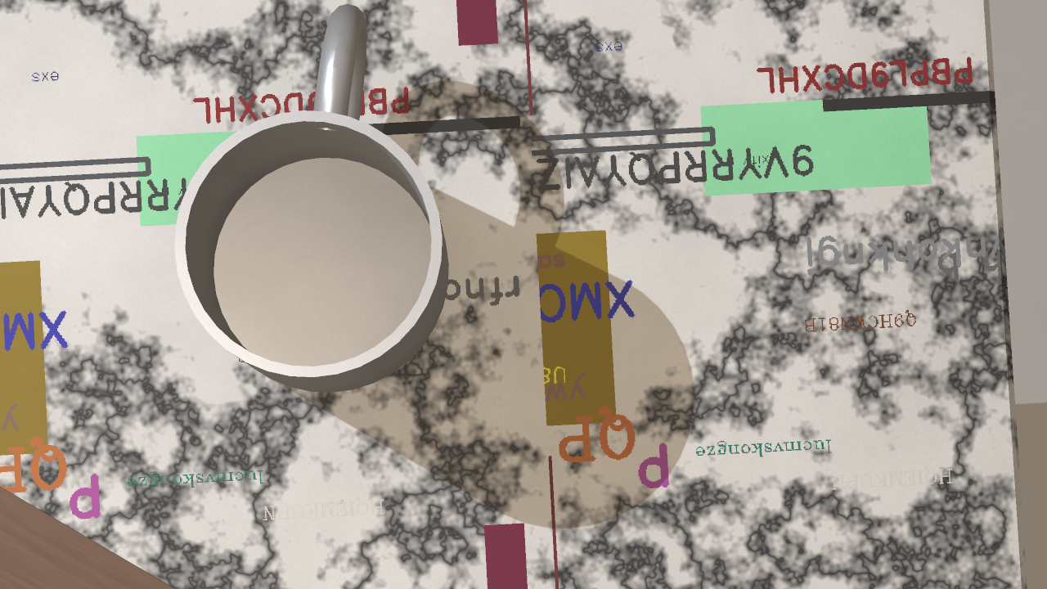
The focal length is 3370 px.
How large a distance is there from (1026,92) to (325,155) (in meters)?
0.997

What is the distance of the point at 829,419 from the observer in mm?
1024

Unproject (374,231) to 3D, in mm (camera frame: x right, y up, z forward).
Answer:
(-45, 19, 1024)

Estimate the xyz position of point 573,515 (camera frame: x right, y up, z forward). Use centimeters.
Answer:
(1.5, -6.7, 102.2)

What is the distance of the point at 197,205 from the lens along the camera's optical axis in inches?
37.33

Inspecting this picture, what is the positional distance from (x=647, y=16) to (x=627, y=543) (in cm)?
16.1

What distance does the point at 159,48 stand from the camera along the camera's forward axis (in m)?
1.032

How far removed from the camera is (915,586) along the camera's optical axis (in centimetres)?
102.0

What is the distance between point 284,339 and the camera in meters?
1.022

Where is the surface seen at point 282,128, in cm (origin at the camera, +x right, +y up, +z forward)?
(-6.8, 4.7, 94.7)

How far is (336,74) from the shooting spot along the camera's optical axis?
3.117 feet

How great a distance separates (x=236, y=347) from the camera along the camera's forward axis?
0.933 metres

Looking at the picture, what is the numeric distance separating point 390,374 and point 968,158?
0.618 ft

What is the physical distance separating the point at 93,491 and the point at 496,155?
0.159m

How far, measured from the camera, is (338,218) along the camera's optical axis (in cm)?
102.4

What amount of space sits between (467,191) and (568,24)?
6.0cm

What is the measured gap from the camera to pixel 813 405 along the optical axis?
3.361 ft
